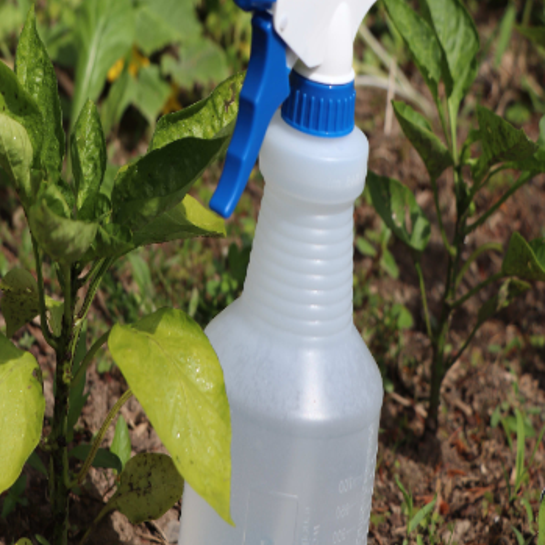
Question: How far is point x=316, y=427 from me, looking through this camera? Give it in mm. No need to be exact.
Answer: around 613 mm

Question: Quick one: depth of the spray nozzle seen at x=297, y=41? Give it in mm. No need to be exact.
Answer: around 564 mm

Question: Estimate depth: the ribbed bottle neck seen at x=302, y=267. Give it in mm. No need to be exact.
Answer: around 600 mm

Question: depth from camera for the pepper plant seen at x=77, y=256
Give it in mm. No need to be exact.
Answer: around 581 mm

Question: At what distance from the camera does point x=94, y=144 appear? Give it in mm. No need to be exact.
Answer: around 625 mm

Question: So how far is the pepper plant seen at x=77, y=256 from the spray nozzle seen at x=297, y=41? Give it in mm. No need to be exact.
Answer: around 127 mm

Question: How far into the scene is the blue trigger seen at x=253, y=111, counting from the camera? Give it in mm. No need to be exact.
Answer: around 561 mm

